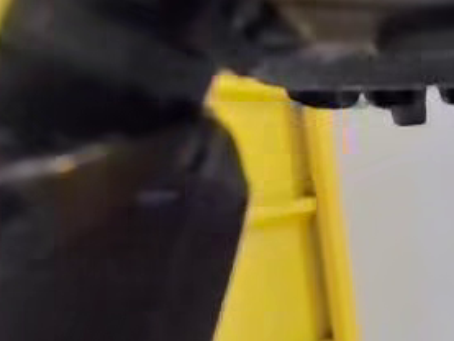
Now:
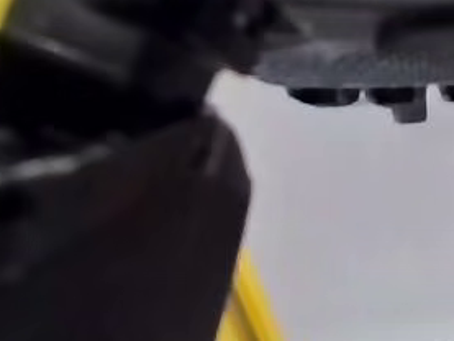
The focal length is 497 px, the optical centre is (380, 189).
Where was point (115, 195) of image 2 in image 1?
on the gripper
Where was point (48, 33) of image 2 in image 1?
on the gripper
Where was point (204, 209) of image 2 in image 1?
on the gripper
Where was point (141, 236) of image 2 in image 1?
on the gripper
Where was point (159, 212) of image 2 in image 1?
on the gripper
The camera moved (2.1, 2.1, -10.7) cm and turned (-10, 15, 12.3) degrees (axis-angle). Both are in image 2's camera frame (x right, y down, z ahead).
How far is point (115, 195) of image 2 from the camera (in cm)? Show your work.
Match in image 1: it moves with the camera, so can't triangulate
Estimated depth ≈ 5.6 cm
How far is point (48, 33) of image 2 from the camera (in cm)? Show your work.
Match in image 1: it moves with the camera, so can't triangulate
Estimated depth ≈ 5.7 cm
